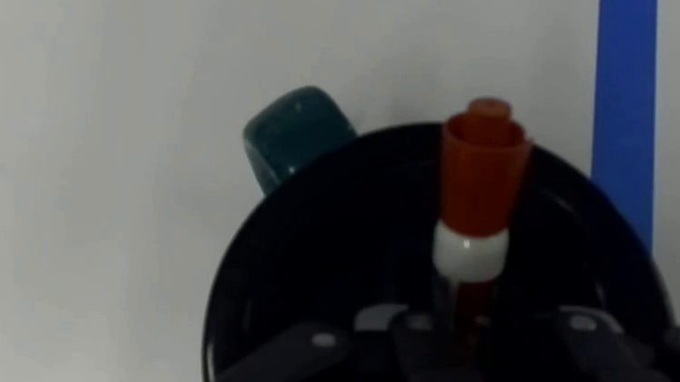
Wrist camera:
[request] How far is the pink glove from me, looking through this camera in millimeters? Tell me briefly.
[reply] The camera can't see the pink glove from here.
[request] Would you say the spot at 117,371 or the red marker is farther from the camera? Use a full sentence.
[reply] Checking the spot at 117,371 against the red marker, the farther from the camera turns out to be the spot at 117,371.
